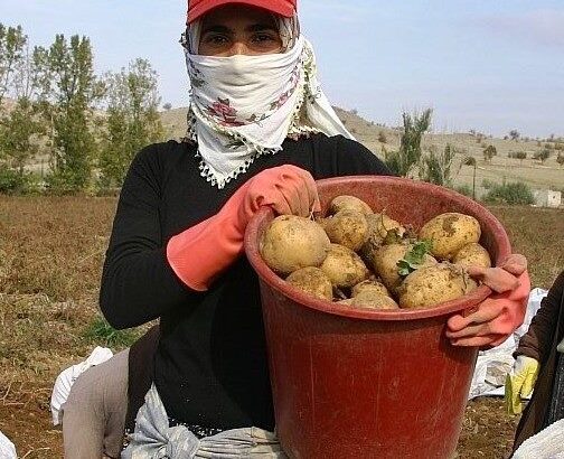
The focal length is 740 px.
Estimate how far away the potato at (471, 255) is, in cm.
146.6
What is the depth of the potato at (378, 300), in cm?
134.4
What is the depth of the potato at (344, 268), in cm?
147.4
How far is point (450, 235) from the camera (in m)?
1.523
